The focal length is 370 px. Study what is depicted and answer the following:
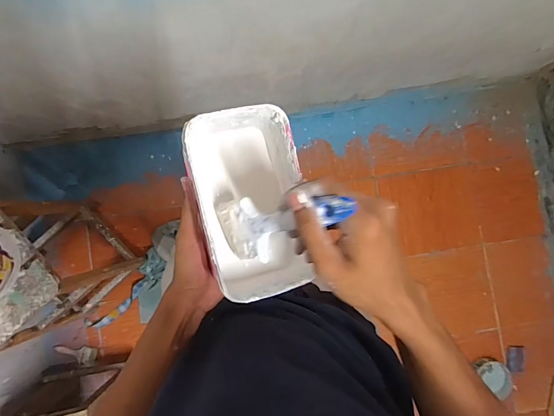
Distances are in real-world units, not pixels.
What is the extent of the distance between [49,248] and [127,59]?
876 mm

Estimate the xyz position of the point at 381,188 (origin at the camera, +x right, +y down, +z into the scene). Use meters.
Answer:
(0.431, -0.082, 1.570)

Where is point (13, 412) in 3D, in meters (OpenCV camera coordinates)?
(-0.869, 0.675, 1.167)

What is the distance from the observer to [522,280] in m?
1.568

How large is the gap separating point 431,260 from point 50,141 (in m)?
1.584

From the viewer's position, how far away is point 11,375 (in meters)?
1.161

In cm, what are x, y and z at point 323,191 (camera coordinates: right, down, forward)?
(3.5, -1.3, 28.9)

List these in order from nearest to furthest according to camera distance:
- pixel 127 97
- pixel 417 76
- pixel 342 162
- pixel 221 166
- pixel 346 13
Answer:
pixel 221 166, pixel 346 13, pixel 127 97, pixel 417 76, pixel 342 162

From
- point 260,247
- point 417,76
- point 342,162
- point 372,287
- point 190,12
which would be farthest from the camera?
point 342,162

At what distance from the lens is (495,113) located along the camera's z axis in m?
1.609

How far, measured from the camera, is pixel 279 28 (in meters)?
0.865

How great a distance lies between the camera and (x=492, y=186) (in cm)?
160.8

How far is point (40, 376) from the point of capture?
1297 millimetres

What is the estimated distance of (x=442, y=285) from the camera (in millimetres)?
1576

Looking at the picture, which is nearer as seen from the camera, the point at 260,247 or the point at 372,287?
the point at 372,287

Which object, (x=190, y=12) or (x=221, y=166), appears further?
(x=190, y=12)

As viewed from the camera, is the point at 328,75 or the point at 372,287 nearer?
the point at 372,287

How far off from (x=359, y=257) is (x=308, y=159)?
4.321ft

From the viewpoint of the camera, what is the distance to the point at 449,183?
162.1 cm

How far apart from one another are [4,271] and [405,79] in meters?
1.360

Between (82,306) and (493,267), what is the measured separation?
1612mm

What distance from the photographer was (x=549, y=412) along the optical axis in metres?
1.519

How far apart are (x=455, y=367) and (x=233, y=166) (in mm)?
297
